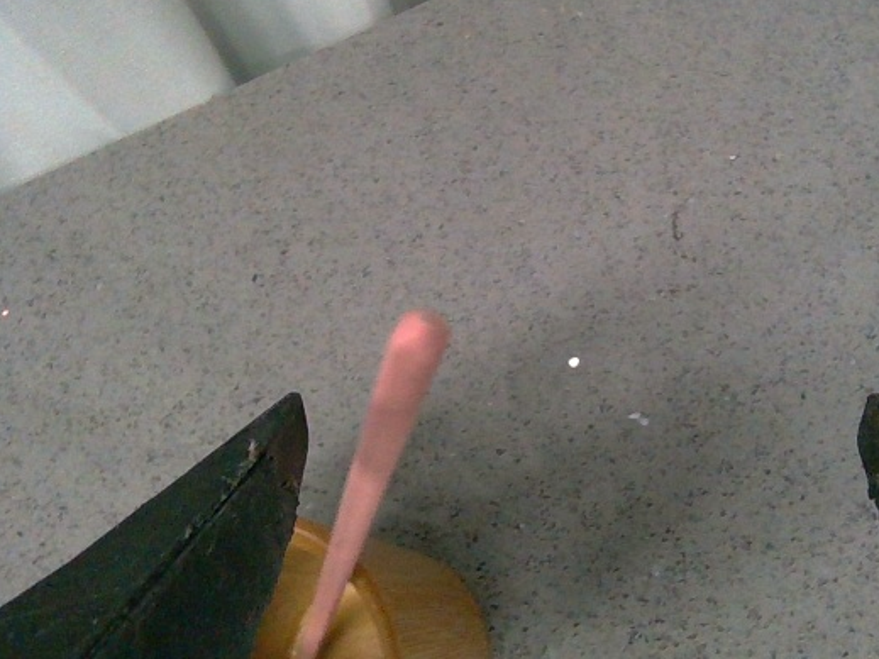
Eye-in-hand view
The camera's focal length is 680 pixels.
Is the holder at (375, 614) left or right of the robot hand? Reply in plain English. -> With respect to the fingers, the holder at (375, 614) is located on the left.
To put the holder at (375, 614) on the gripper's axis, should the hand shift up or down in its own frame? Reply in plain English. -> To aim directly at the holder at (375, 614), the end effector must shift, in its own frame, down.
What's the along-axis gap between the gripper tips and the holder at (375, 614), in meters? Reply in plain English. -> Along where the gripper points, the separation between its tips and the holder at (375, 614) is 0.016m.
